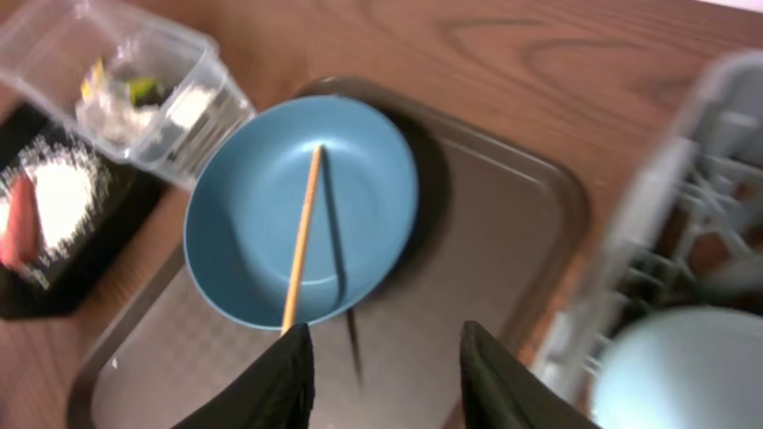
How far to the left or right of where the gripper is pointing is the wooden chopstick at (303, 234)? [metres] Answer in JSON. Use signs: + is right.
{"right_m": -0.063}
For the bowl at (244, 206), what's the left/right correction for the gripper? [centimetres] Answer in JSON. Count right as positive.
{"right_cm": -12.8}
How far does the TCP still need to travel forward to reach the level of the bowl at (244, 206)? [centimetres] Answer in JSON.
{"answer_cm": 26.3}
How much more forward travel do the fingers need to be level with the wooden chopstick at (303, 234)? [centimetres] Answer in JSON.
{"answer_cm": 21.1}
